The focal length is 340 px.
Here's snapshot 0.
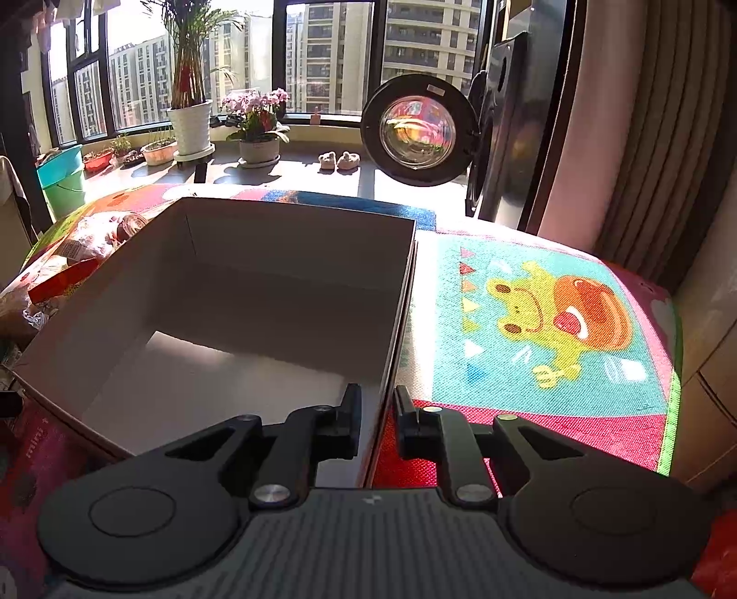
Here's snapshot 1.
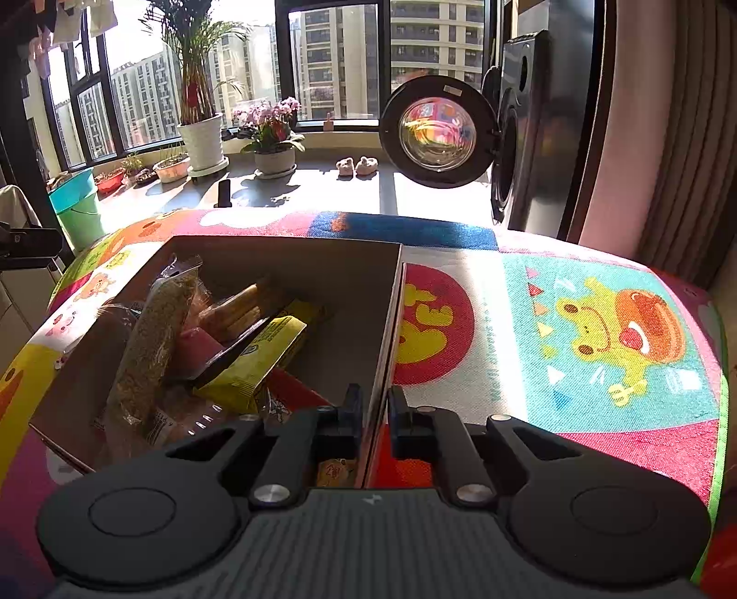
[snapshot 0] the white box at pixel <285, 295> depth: 24.4 cm
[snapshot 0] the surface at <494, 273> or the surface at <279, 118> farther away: The surface at <279, 118>
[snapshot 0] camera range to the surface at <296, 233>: 23.1 cm
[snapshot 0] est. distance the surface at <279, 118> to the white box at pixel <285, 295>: 230.1 cm
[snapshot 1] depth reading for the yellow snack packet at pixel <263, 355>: 19.1 cm
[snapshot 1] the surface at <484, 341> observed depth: 25.8 cm
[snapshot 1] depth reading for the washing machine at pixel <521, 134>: 81.2 cm
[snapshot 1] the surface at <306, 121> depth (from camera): 216.9 cm
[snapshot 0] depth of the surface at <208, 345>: 21.1 cm
